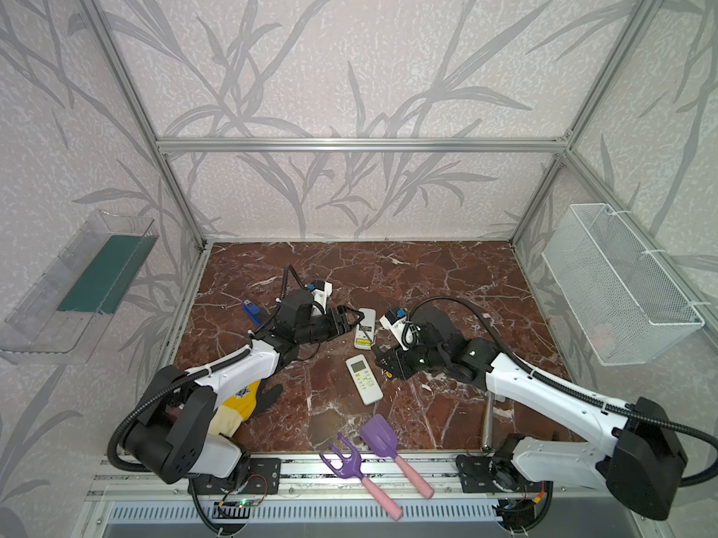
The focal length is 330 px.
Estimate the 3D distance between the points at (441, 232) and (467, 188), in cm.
20.2
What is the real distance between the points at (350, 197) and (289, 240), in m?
0.293
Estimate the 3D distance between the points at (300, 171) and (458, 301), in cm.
65.7
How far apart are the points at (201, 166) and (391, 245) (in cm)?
70.2
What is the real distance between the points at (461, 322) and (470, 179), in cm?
47.0
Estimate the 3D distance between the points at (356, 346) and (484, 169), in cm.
70.2
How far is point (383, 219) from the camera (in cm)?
123.0
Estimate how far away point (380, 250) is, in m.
1.225
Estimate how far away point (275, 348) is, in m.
0.632
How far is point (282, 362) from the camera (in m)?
0.651
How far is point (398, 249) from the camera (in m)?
1.232
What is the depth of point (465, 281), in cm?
113.3
